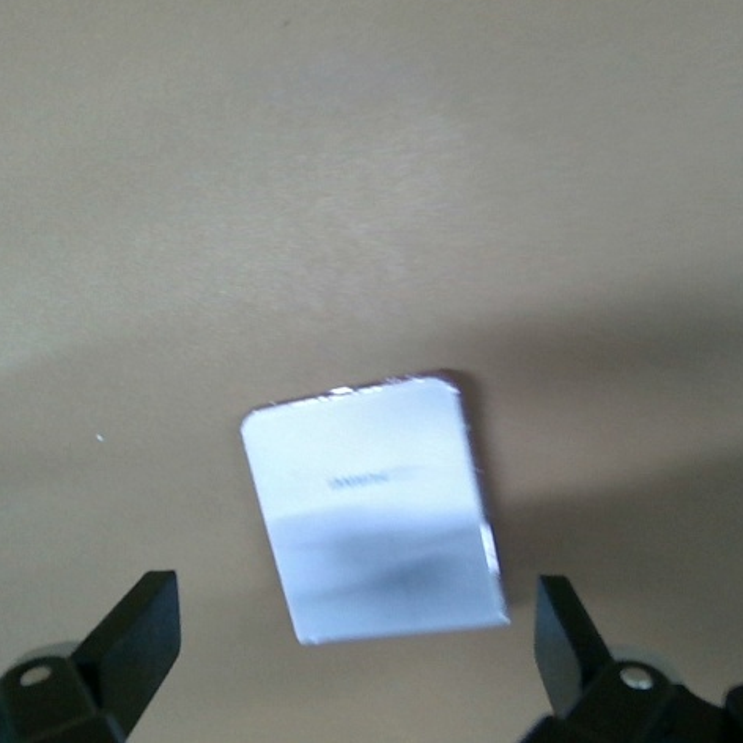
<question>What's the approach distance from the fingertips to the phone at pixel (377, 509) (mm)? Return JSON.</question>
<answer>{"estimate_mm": 32}</answer>
